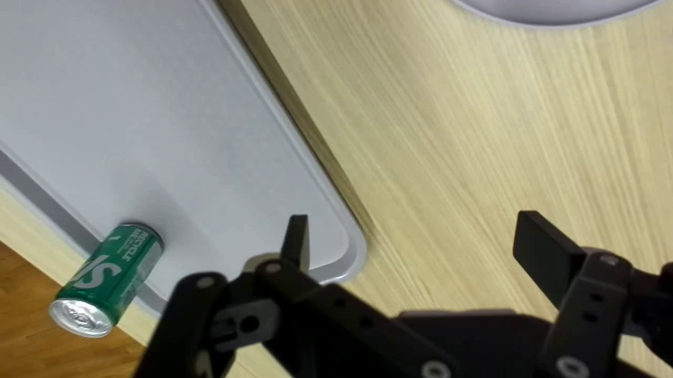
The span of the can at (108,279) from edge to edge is 6 cm.
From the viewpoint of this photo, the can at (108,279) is 35 cm away.
